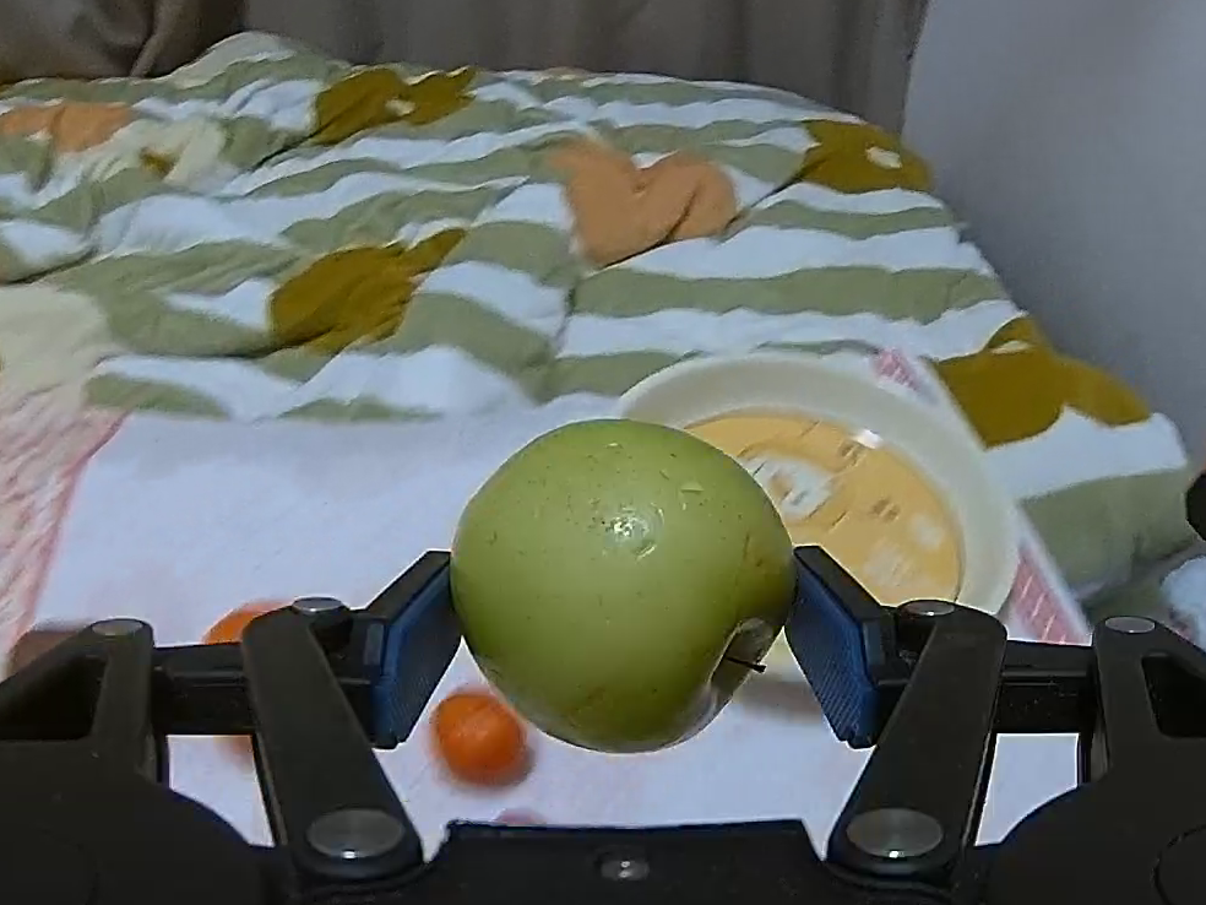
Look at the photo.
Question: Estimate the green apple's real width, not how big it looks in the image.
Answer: 1.9 inches

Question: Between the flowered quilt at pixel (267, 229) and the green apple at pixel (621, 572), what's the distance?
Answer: 35.3 inches

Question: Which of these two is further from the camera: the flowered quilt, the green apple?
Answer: the flowered quilt

